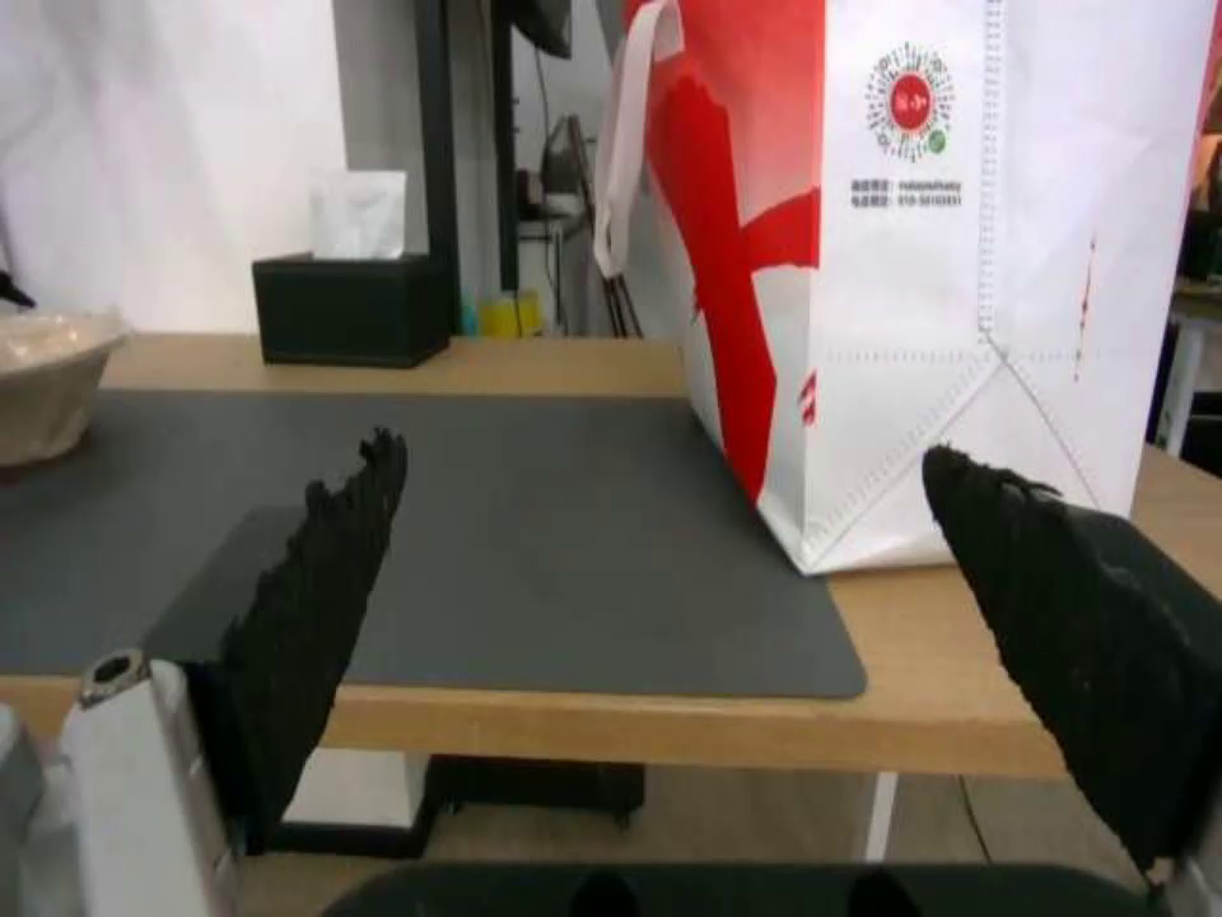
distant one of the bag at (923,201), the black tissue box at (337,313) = black tissue box
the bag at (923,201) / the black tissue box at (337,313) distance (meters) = 0.64
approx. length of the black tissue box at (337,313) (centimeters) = 24
